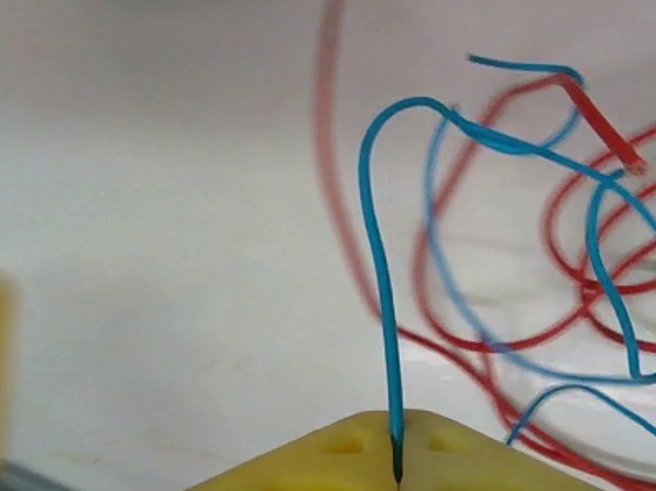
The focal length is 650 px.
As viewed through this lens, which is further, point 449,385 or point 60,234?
point 60,234

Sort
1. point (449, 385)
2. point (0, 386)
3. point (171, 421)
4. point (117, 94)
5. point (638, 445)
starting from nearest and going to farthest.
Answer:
point (0, 386)
point (638, 445)
point (449, 385)
point (117, 94)
point (171, 421)

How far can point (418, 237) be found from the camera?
23.7 cm

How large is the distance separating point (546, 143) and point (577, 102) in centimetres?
1.6

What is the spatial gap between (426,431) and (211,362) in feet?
0.770

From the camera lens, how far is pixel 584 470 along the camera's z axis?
224 millimetres

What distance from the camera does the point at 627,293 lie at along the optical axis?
20.2cm

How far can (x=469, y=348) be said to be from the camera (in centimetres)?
23.7

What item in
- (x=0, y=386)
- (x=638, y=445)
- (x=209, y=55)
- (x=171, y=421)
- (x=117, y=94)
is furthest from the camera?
(x=171, y=421)

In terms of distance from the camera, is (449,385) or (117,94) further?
(117,94)

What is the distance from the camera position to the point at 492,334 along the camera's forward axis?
0.758ft

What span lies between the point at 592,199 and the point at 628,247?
1.9 centimetres

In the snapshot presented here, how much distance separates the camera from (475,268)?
228 mm

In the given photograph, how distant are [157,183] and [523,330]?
0.174 meters

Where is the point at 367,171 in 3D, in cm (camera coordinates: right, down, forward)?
(1.5, -2.8, 24.0)

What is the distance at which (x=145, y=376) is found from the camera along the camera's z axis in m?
0.333

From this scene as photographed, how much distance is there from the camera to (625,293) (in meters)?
0.202

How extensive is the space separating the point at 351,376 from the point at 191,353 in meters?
0.085

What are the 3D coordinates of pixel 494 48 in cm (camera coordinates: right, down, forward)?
(5.5, -6.5, 20.6)

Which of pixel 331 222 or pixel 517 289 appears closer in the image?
pixel 517 289

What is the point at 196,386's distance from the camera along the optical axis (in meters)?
0.316

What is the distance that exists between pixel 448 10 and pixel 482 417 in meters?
0.148

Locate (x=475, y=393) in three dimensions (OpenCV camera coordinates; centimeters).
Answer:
(5.5, 5.5, 24.0)
